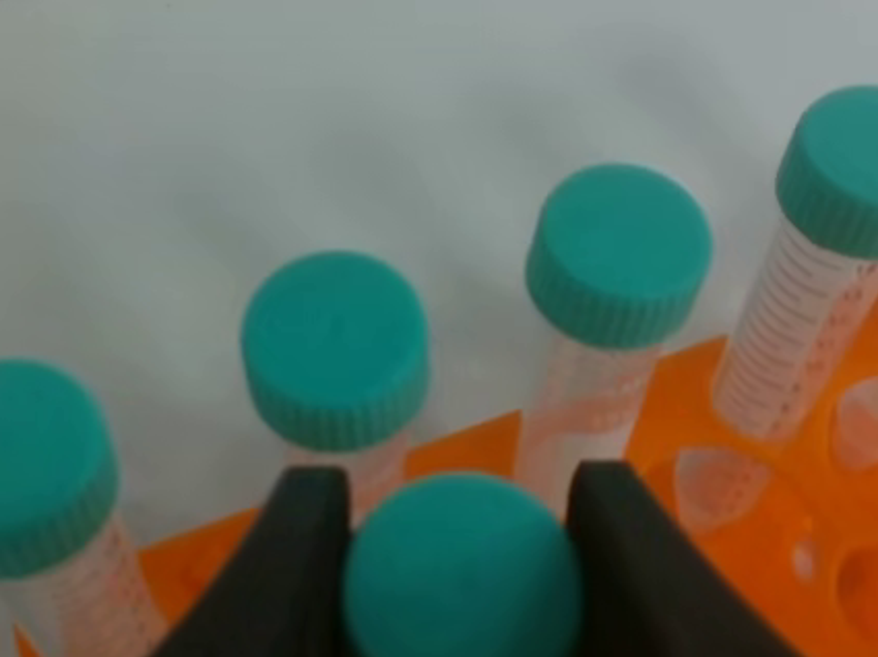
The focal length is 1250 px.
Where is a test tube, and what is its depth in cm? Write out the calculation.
Location: (459, 585)
Opposite edges: (343, 606), (581, 606)
Span in the image = 581 - 343 = 238 px
Real span: about 2.0 cm
Depth = focal length * real span / span in the image = 1250 * 2.0 / 238 = 10.5 cm
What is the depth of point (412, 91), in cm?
30.3
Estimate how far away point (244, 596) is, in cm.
9.4
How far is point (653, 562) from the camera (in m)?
0.099
